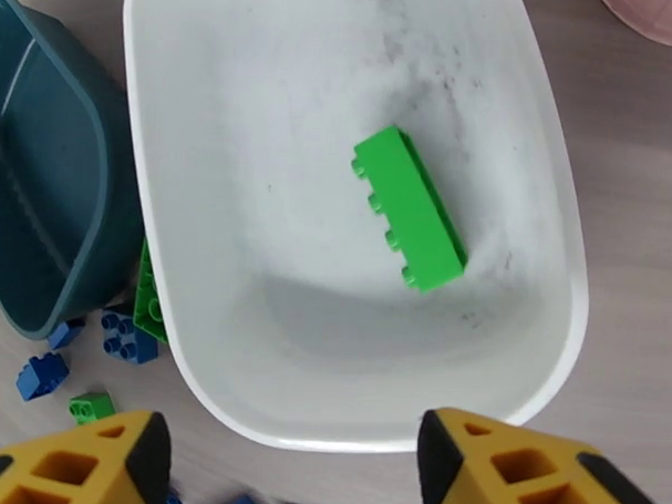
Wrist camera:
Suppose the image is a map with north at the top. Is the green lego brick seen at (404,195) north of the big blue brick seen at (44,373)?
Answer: Yes
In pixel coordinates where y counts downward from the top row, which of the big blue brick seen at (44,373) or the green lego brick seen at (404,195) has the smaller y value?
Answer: The green lego brick
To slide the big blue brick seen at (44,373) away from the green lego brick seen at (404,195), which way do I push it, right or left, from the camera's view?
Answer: Left
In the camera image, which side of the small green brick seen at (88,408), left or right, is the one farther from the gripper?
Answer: Left
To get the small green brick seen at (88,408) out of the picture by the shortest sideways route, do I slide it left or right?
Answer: Left
